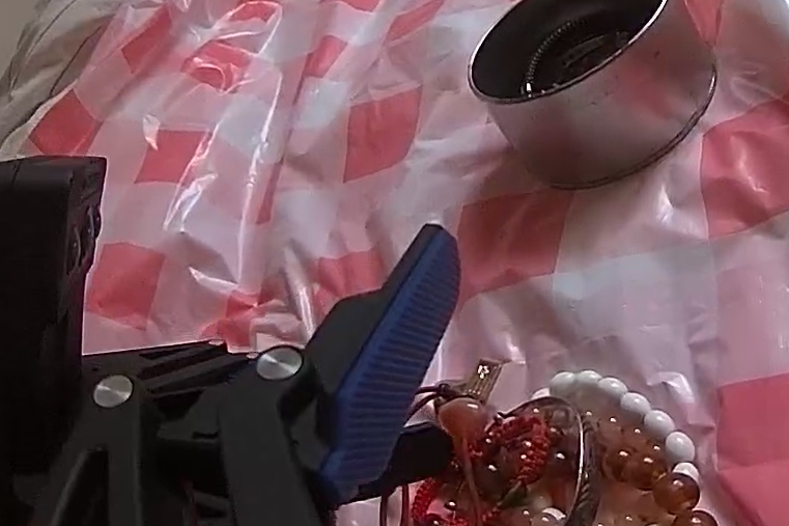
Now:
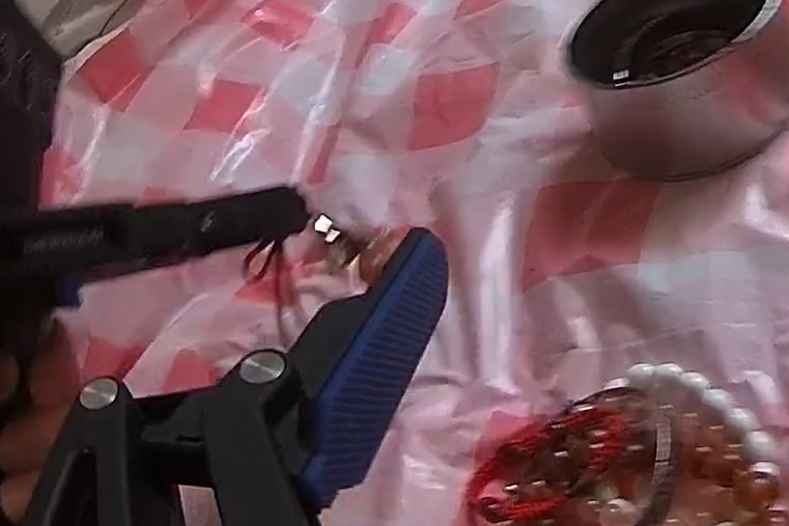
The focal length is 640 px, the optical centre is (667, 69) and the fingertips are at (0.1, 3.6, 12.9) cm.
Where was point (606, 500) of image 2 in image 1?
[538, 510]
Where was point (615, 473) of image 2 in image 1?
[547, 482]
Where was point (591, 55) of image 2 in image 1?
[499, 71]
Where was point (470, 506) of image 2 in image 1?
[415, 524]
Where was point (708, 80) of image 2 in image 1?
[605, 84]
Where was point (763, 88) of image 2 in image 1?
[665, 86]
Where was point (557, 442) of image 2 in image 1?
[490, 456]
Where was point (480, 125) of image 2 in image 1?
[407, 149]
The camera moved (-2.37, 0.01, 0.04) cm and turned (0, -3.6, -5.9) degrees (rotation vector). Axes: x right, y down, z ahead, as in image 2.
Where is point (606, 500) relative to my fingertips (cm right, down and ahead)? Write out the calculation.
Same point in image 1: (538, 510)
Lens distortion: too large to triangulate
Depth by eye ≈ 15.3 cm
Right of the camera ≈ -1.8 cm
Down from the camera ≈ 12.4 cm
From the fingertips = (right, down, depth) − fingertips = (-1.8, 12.4, 15.3) − (0.1, 3.6, 12.9) = (-1.9, 8.8, 2.4) cm
Between the fingers? no
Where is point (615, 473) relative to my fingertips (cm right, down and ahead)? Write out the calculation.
Same point in image 1: (547, 482)
Lens distortion: too large to triangulate
Depth by eye ≈ 16.0 cm
Right of the camera ≈ -1.5 cm
Down from the camera ≈ 11.8 cm
From the fingertips = (right, down, depth) − fingertips = (-1.5, 11.8, 16.0) − (0.1, 3.6, 12.9) = (-1.6, 8.2, 3.1) cm
Between the fingers? no
